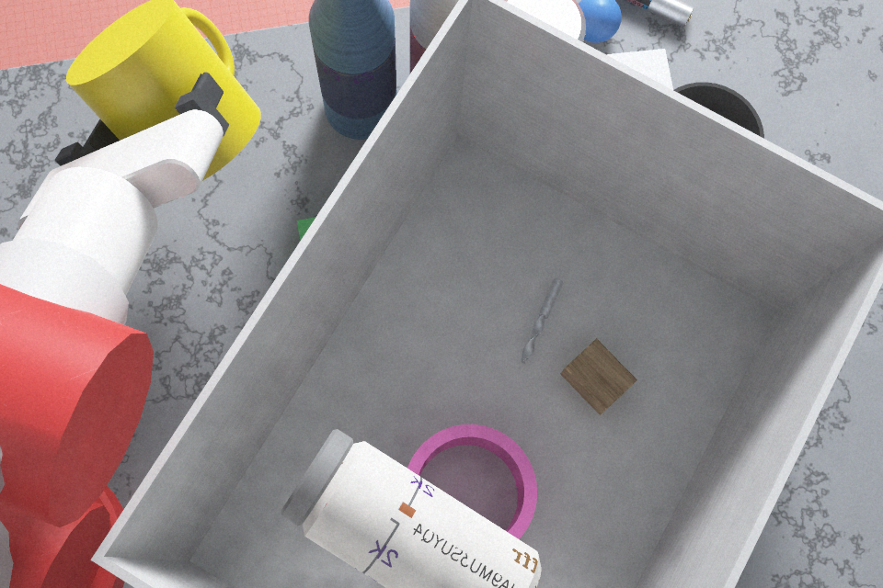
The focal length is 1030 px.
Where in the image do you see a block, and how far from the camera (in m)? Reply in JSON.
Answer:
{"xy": [598, 377], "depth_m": 0.768}

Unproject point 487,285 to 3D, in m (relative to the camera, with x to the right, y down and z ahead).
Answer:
(0.037, -0.007, 0.811)

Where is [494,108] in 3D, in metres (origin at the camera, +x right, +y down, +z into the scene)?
(0.039, -0.137, 0.762)

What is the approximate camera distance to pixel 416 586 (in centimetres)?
59.5

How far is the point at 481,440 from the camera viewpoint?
0.743 metres

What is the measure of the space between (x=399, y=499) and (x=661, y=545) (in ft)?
0.802

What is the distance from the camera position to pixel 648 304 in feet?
2.660

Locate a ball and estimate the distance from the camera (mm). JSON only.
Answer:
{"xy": [601, 19], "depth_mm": 838}

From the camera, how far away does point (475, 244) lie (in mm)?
819

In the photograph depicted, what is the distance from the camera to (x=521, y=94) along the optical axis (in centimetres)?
71.8

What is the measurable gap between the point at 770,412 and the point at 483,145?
0.317 metres

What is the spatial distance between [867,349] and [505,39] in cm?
38.8

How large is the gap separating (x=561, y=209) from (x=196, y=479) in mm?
363

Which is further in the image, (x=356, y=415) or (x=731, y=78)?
(x=731, y=78)

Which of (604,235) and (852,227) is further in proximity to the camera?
(604,235)

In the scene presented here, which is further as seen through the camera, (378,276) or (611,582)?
(378,276)

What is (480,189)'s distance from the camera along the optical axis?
0.832 m

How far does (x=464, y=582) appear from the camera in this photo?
23.28 inches

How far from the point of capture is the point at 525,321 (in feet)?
2.639
